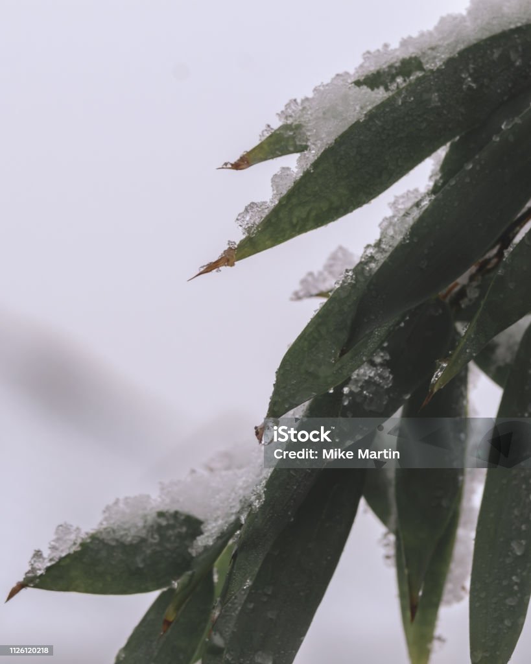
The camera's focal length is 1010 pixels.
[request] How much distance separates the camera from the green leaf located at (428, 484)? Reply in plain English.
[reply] Seen from the camera, the green leaf located at (428, 484) lies at a depth of 33.5 centimetres.
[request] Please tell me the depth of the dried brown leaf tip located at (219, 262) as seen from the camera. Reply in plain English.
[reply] As far as I can tell, the dried brown leaf tip located at (219, 262) is 26.5 centimetres from the camera.
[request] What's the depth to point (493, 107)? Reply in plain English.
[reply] The distance between the camera and point (493, 107) comes out to 29.1 centimetres.
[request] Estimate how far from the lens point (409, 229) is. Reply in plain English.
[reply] Looking through the camera, point (409, 229) is about 28.3 centimetres away.
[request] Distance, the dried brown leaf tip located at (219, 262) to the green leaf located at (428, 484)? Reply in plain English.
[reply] The estimated distance from the green leaf located at (428, 484) to the dried brown leaf tip located at (219, 262) is 11.9 centimetres.
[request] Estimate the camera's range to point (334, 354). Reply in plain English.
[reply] Along the camera's viewing axis, point (334, 354) is 27.3 centimetres out.
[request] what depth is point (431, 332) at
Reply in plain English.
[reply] Point (431, 332) is at a depth of 31.1 centimetres.
